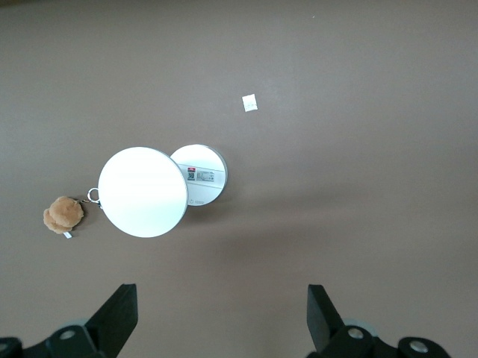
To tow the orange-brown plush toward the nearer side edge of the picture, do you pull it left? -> yes
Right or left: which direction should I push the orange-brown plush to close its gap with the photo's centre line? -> right
